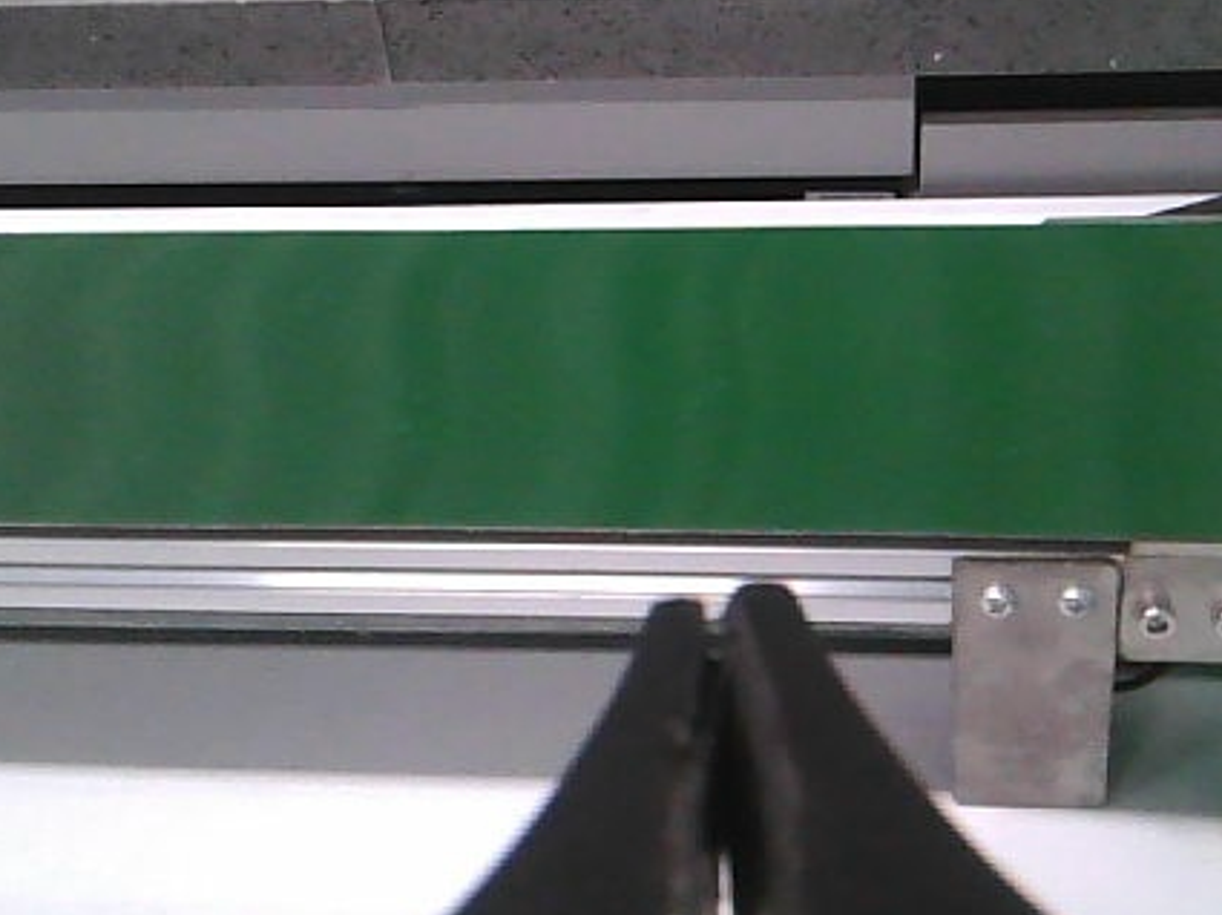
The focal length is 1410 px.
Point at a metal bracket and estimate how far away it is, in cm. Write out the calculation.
Position in the image: (1036, 620)
Edge pixels: (956, 680), (1111, 680)
Size in the image = 1111 - 956 = 155 px
Real size ≈ 3.3 cm
Distance from the camera = focal length × real size / size in the image = 1410 × 3.3 / 155 = 30.0 cm
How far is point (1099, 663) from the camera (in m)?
0.301
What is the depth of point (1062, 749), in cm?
31.4
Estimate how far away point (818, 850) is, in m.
0.076
